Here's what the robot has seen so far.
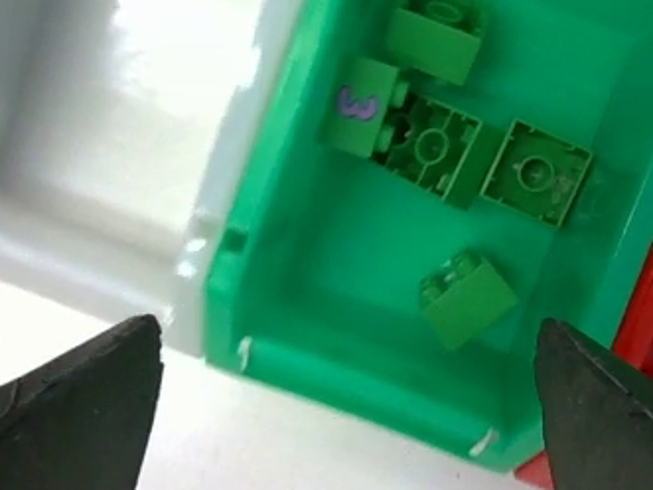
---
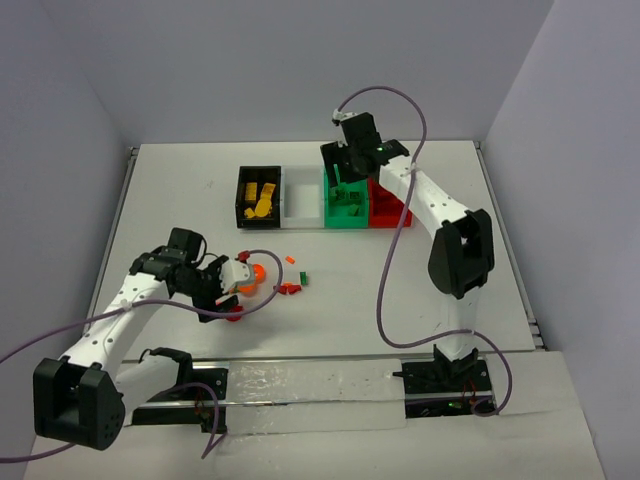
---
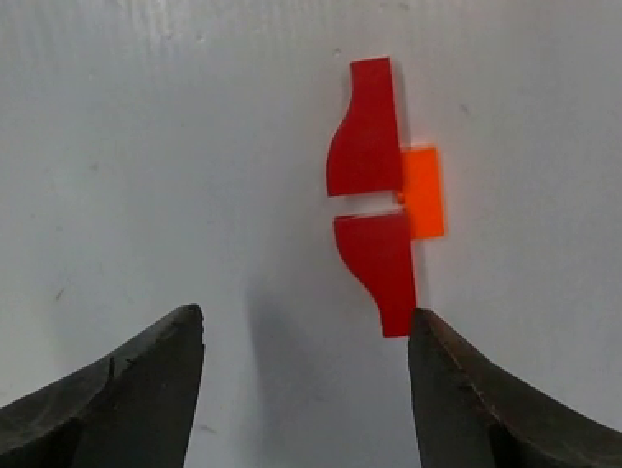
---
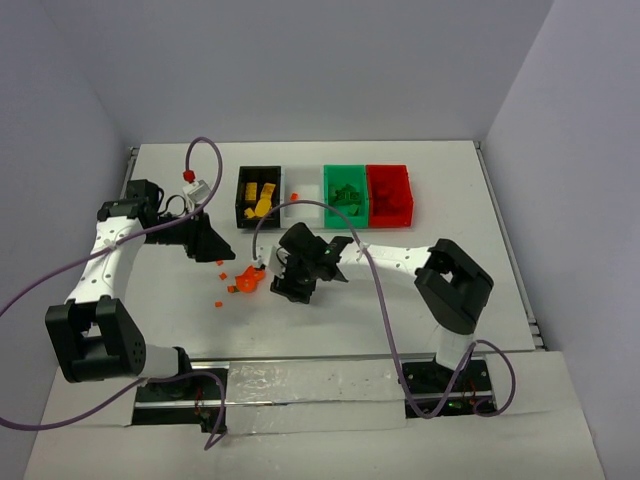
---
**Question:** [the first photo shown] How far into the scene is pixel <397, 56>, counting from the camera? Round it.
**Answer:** about 27 cm

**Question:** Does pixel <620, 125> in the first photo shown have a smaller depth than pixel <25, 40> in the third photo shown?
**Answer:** no

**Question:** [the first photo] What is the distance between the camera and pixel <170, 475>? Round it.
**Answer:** about 33 cm

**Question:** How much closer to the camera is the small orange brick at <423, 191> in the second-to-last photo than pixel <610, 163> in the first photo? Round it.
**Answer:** 9 cm

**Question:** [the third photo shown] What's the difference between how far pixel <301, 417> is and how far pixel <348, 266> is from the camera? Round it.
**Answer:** about 3 cm

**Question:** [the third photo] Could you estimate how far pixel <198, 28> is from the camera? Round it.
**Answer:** about 17 cm

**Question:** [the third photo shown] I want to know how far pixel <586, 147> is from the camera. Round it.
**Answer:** about 17 cm

